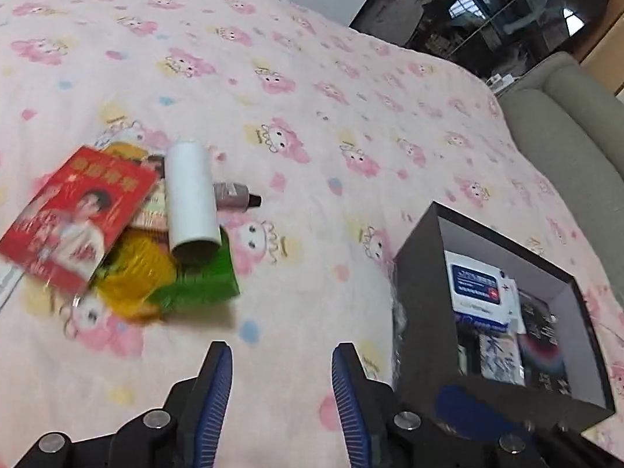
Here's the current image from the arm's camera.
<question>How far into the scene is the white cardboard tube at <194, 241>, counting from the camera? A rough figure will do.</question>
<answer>About 27 cm.</answer>
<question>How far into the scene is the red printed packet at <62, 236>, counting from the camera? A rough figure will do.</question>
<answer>About 24 cm.</answer>
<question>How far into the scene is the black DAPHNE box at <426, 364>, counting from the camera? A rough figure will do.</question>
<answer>About 29 cm.</answer>
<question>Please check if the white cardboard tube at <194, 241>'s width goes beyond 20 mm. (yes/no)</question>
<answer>Yes.</answer>
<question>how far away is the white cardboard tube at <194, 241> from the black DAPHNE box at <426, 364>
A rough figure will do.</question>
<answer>About 23 cm.</answer>
